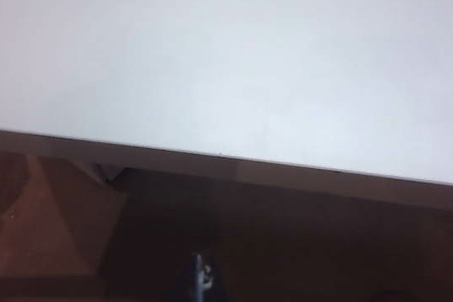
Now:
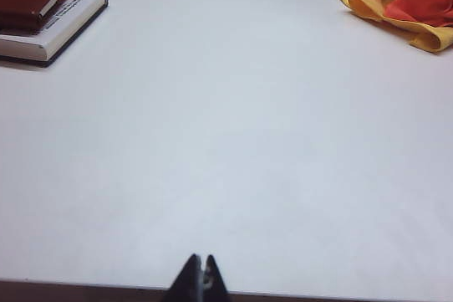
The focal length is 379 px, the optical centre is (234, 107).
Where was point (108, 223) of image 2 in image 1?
[289, 105]
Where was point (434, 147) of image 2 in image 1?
out of view
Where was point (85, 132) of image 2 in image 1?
[247, 15]
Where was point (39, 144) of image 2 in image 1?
[204, 27]
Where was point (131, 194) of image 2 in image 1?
[308, 77]
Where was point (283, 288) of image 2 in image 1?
out of view
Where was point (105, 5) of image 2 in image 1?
out of view
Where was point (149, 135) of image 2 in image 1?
[315, 16]
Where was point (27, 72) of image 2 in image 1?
out of view
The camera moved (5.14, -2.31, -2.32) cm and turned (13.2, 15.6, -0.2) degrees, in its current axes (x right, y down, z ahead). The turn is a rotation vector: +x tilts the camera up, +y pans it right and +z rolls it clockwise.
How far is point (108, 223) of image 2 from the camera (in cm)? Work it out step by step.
Same point in image 1: (289, 105)
Lens distortion: small
Without the rotation = (289, 105) rotated by (-13.2, -15.6, 0.2) degrees = (185, 194)
Disparity in x = 185 − 108 = 77 px
Pixels from centre = 185 − 234 = -49 px
Depth = (focal length × move right − pixels from centre × move ahead) ÷ disparity = (379 × 5.14 − (-49) × (-2.32)) ÷ 77 = (1948.06 − 113.68) ÷ 77 = 1834.38 ÷ 77 = 23.8 cm
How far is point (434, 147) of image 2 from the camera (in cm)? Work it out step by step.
Same point in image 1: out of view, so can't triangulate
Estimated depth ≈ 34.9 cm
